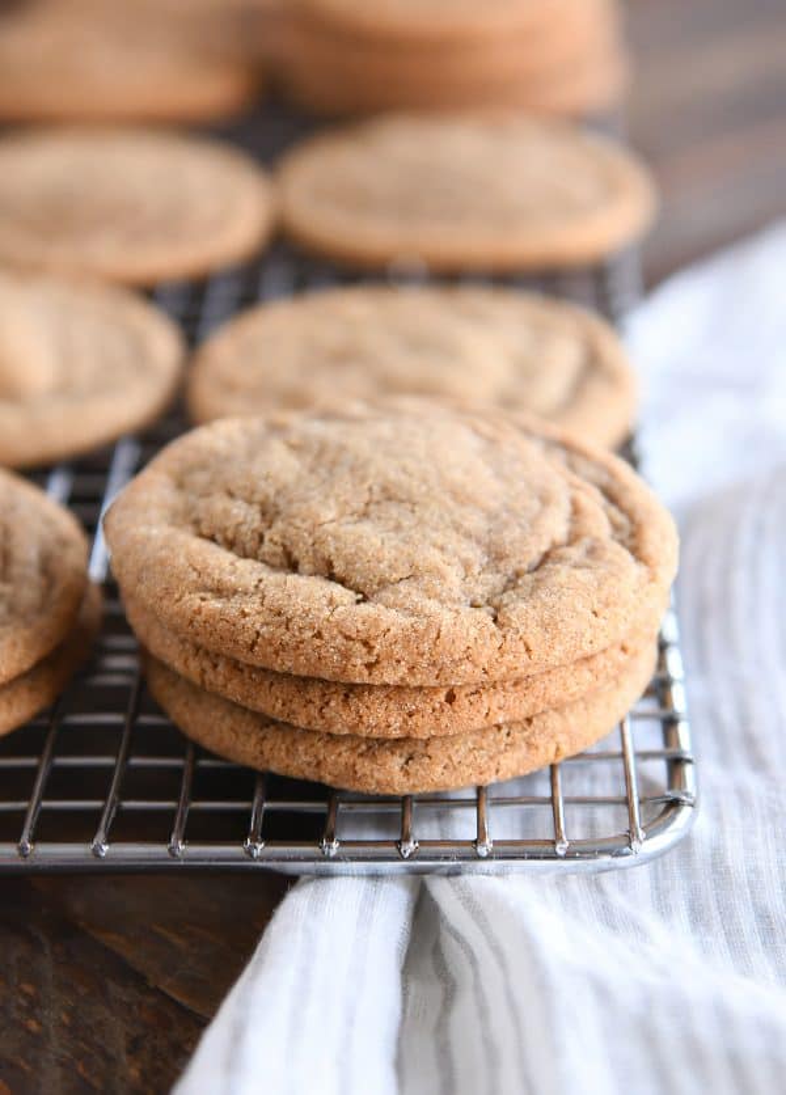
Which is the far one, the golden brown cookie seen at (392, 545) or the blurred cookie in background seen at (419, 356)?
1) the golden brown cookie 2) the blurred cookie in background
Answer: 2
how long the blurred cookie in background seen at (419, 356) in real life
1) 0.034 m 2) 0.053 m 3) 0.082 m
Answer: 3
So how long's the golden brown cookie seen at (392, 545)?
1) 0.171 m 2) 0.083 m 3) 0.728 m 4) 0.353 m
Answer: 2
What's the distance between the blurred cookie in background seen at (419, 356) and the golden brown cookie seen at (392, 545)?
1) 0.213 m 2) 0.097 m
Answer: 2
